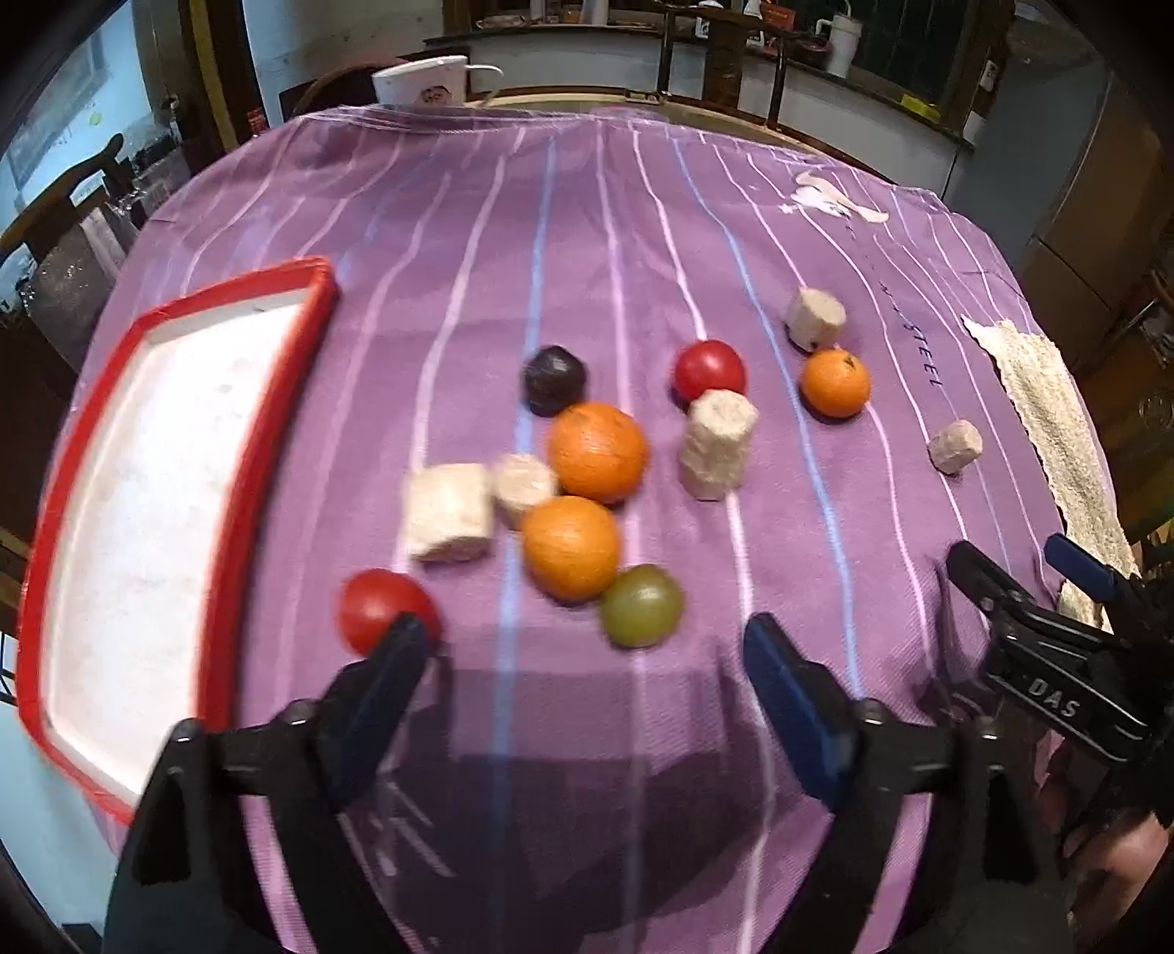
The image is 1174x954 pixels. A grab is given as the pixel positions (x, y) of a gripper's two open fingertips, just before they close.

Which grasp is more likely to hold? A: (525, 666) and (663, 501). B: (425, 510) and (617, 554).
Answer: A

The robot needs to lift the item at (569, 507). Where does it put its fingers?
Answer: [[478, 589], [710, 556]]

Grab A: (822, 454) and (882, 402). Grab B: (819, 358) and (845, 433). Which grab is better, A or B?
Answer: B

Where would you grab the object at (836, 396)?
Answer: [[781, 360], [878, 420]]

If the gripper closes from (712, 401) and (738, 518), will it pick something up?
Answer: Yes

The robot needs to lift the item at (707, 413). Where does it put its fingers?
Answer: [[655, 428], [765, 486]]

